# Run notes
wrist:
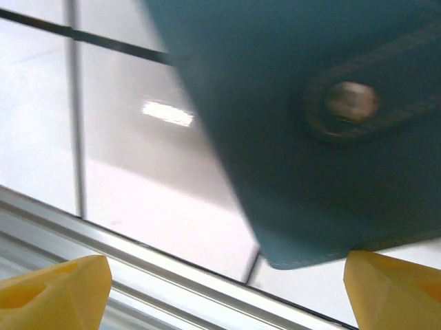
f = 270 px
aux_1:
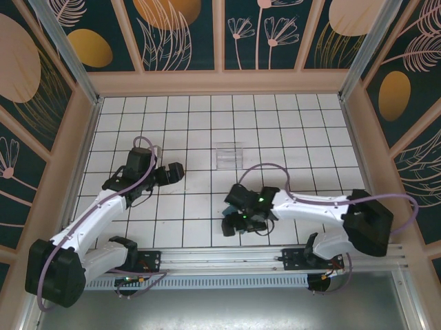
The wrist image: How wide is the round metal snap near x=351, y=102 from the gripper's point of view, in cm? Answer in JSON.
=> {"estimate_cm": 1.6}
